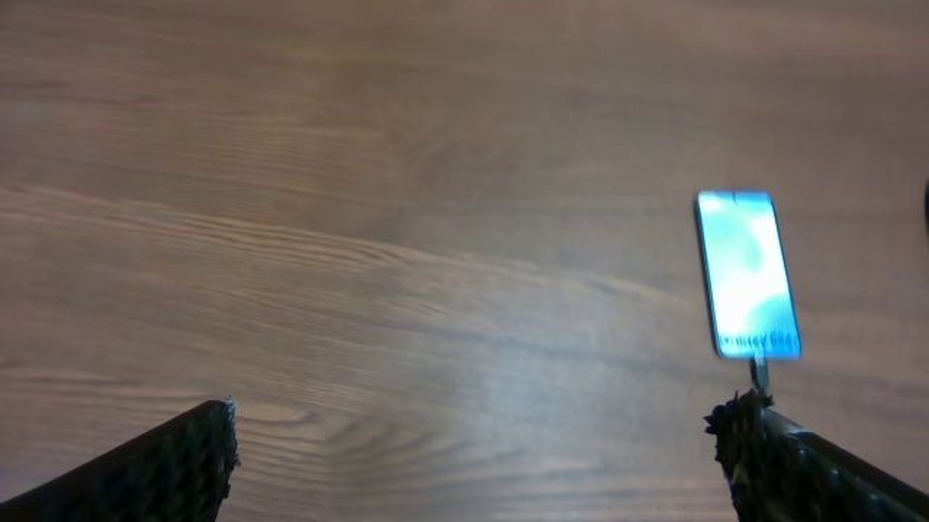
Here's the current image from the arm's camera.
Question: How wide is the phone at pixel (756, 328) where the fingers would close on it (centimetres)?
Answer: I'd say 7.9 centimetres.

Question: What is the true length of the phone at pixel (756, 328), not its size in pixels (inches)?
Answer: I'd say 6.3 inches.

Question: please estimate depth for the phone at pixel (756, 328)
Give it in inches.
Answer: Estimated at 16.7 inches.

